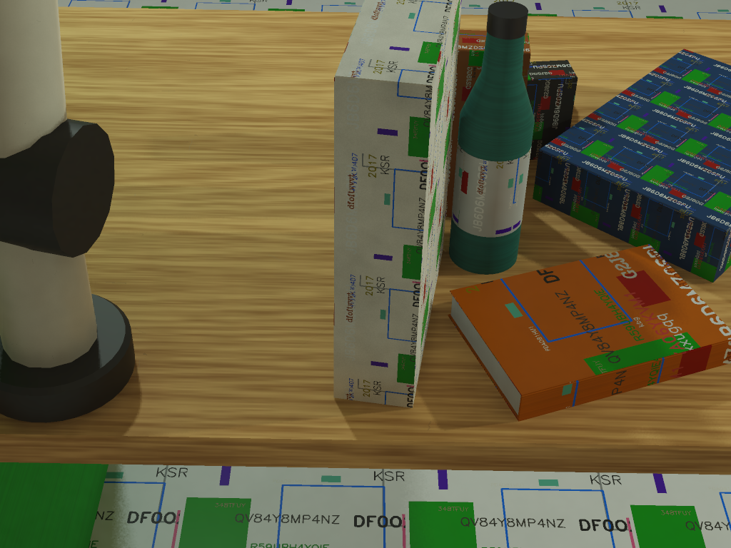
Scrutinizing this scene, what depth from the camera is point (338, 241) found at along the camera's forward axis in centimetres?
76.7

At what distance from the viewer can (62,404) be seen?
0.822m

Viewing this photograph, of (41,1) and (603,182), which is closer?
(41,1)

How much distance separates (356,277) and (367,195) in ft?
0.225

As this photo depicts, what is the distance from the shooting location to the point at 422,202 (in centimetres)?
73.6

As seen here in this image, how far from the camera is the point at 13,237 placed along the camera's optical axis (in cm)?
74.3

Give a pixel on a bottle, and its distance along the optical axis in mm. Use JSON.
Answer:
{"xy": [493, 150], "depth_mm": 902}

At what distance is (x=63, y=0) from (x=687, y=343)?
2522mm

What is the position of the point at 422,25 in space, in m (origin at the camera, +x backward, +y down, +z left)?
(-0.745, -0.162, -0.037)

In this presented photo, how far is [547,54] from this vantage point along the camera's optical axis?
4.254 ft

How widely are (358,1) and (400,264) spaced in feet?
7.875

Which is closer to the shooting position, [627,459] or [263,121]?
[627,459]

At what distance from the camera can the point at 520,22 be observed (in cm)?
85.3

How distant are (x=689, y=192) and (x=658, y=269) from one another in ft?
0.279

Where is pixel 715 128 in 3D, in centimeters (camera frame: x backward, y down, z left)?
(-107.0, -13.7, -32.8)

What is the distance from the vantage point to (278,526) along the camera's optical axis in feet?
5.490

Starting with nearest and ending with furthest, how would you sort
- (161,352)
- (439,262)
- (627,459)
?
1. (627,459)
2. (161,352)
3. (439,262)

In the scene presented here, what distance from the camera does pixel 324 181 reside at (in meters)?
1.087
